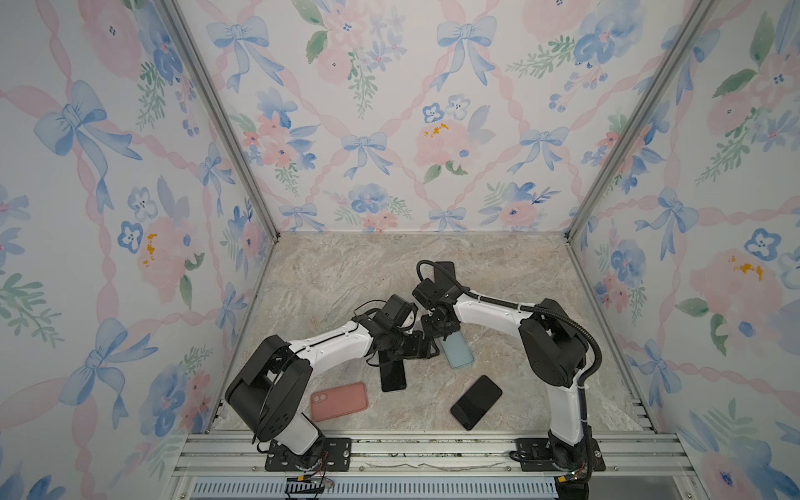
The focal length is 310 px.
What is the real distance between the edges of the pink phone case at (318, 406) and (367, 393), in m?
0.13
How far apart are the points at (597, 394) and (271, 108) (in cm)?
121.5
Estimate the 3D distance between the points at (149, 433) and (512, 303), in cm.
81.2
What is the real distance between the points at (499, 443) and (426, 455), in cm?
18.7
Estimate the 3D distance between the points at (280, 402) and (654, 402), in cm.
98.5
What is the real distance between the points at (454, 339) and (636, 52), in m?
0.90
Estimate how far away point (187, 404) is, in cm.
77.2
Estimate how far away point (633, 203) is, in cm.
94.7
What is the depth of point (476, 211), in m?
1.20
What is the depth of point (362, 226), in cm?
124.6
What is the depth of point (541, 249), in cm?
118.6
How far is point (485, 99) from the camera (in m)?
0.88
